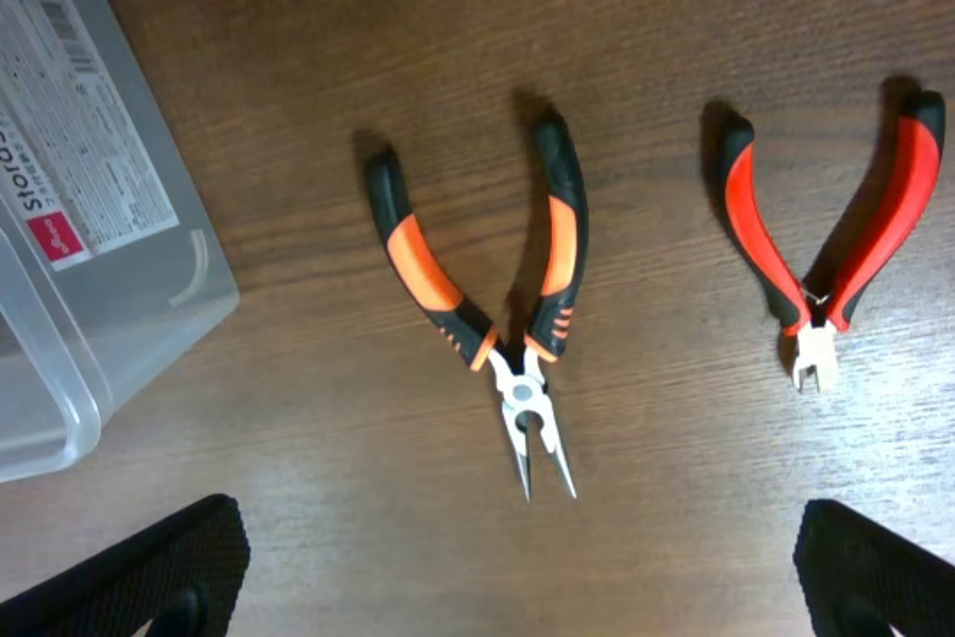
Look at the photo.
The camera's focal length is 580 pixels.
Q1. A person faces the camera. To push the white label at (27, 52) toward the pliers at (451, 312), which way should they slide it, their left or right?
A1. left

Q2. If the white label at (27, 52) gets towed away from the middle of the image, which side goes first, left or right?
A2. left

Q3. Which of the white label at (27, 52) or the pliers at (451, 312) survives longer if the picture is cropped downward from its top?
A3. the pliers

